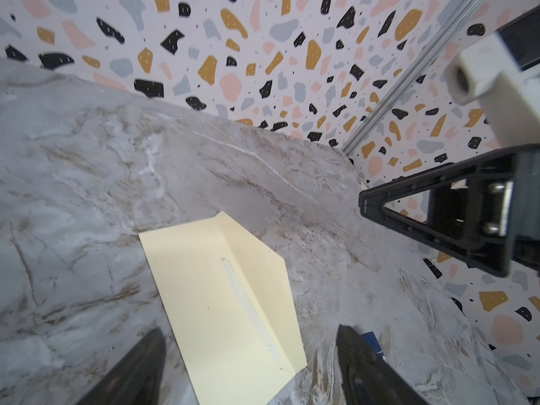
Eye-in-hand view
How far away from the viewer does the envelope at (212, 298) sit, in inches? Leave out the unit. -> 10.4
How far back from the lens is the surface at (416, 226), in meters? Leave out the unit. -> 0.156
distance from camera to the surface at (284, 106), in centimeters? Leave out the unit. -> 63.7
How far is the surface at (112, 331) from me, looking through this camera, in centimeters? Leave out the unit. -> 19.6
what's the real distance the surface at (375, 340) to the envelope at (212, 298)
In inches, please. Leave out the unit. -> 9.5
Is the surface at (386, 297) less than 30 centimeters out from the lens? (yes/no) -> no
